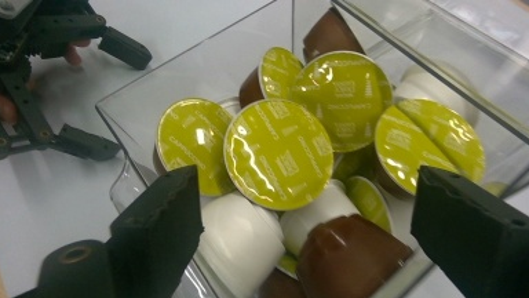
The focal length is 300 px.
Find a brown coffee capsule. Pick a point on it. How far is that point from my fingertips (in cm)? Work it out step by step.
Where the fingertips would meet: pixel (304, 182), depth ≈ 11.2 cm
Brown coffee capsule: pixel (353, 255), depth ≈ 10.9 cm
Forward = object depth − fingertip depth = 10.9 − 11.2 = -0.3 cm
Right of the fingertips ≈ 1.8 cm
Down from the fingertips ≈ 2.6 cm
Straight-line distance = √(forward² + right² + down²) = √((-0.3)² + 1.8² + 2.6²) = 3.2 cm
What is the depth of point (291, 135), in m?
0.143
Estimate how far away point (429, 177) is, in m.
0.083
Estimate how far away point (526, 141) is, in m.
0.110
